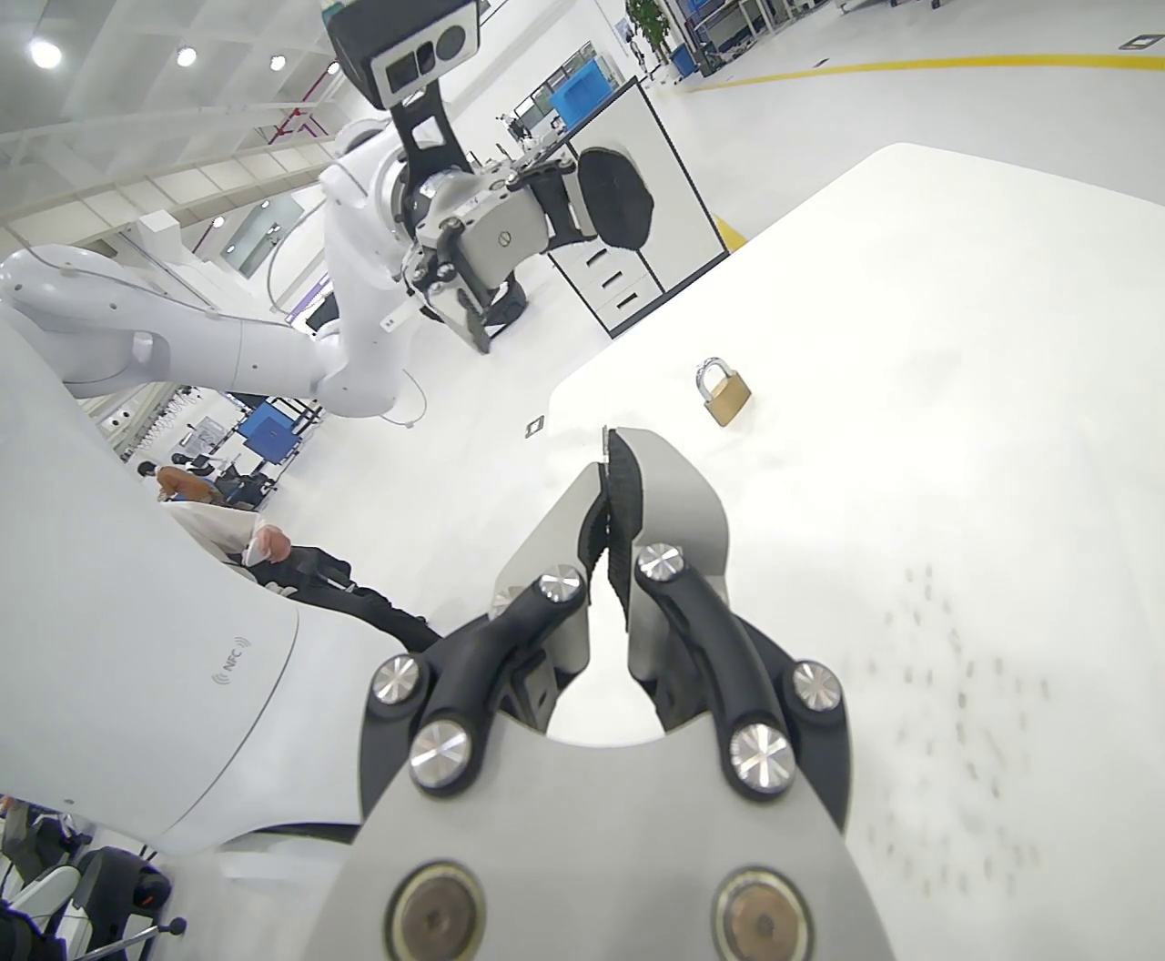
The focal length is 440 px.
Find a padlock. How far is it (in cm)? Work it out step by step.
Location: (723, 394)
Edges: (704, 404), (736, 372)
Size in the image = √((736 - 704)² + (404 - 372)²) = 45 px
Real size ≈ 4.2 cm
Depth = focal length × real size / size in the image = 440 × 4.2 / 45 = 41.1 cm
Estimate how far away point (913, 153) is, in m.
0.497
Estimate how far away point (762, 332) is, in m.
0.469
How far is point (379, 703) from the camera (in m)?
0.067
